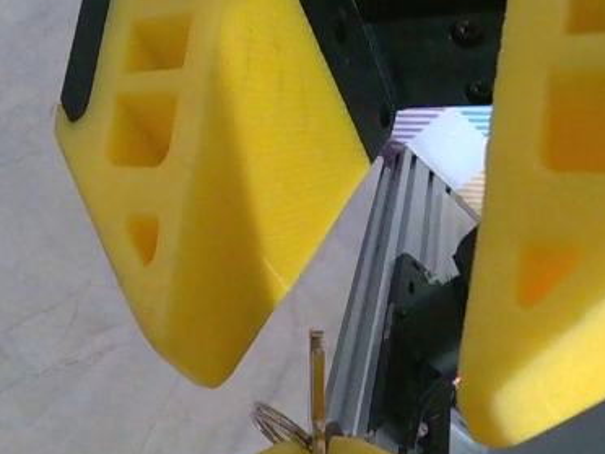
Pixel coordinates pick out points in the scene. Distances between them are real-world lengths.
The straight-line distance between the spot at (376, 357) and the spot at (7, 202) is 27.3 cm.
Looking at the spot at (7, 202) and the spot at (436, 210), what sits nearer the lens is the spot at (7, 202).
Relative to the camera, the spot at (111, 448) sits at a depth of 29.5 cm.
Measured from the camera, the spot at (21, 235) is 33.1 cm away.
The camera is separated from the spot at (376, 357) by 47.2 cm.
The camera's distance to the spot at (547, 420) comes out to 6.0 cm.
